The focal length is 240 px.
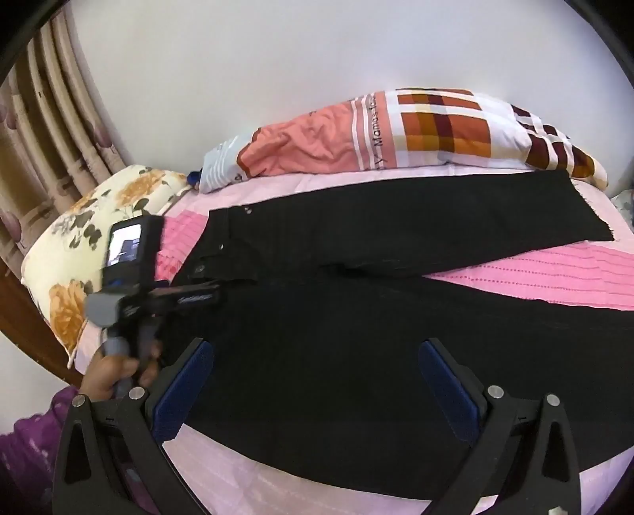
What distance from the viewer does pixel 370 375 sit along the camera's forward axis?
211mm

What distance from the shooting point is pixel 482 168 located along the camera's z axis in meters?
0.370

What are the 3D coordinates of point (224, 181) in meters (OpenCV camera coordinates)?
(-0.234, -0.223, 0.557)

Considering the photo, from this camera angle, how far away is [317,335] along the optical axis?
9.75 inches

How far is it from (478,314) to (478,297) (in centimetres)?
2.5

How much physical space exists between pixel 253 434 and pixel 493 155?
57.7cm

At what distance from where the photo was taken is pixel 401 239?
0.993 ft

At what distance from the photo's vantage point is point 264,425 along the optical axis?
7.99 inches

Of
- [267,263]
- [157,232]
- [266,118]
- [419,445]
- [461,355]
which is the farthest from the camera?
[266,118]

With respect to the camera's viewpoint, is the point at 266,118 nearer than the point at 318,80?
No

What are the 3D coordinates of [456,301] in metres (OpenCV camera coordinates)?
(0.147, 0.034, 0.227)

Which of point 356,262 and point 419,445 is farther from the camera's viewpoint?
point 356,262

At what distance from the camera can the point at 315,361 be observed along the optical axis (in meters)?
0.234

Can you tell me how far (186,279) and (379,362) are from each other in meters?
0.319

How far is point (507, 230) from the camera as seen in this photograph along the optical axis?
0.270 metres

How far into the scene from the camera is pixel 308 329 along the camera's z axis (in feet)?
0.835

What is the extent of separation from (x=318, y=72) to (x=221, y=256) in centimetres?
47.3

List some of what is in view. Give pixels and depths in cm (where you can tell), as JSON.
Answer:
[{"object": "floral pillow", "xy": [91, 246]}, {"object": "patterned quilt", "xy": [396, 131], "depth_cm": 37.4}, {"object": "black pants", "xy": [356, 317], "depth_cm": 24.6}, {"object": "pink bed sheet", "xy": [555, 273]}]
